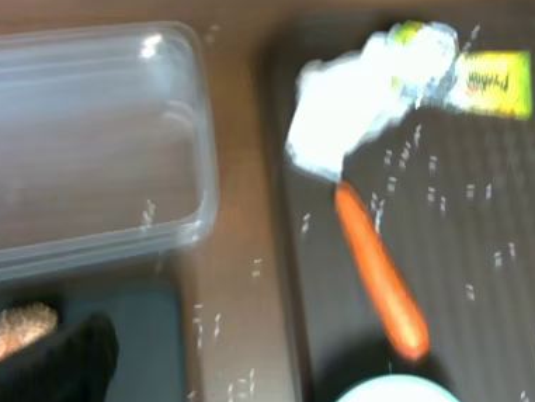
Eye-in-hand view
Question: Along the line the hand is pointing, how far ahead of the fingertips does the carrot at pixel (400, 314) lie in inches? Tell me briefly.
Answer: 7.2 in.

Question: What direction, left or right, puts the gripper in line with the carrot at pixel (400, 314)? Tell me briefly.
Answer: Confirmed: right.

